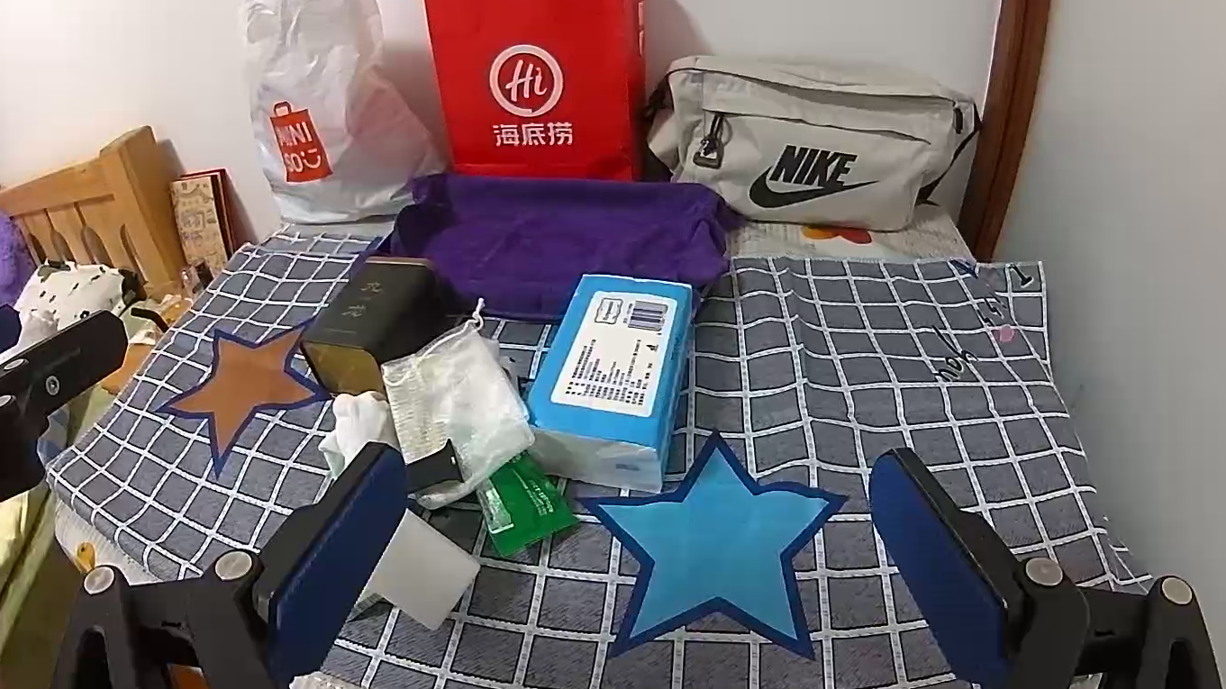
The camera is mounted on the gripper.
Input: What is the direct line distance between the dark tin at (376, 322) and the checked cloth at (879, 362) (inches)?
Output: Roughly 16.0 inches in a straight line.
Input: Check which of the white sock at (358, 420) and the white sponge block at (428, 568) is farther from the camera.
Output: The more distant is the white sock.
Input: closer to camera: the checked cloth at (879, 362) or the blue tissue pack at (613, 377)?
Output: That would be the blue tissue pack.
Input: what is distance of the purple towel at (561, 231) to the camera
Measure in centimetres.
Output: Approximately 60.2 centimetres.
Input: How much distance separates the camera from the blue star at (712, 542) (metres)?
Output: 0.313 metres.
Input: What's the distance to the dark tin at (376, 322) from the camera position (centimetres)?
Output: 39.5 centimetres, roughly.
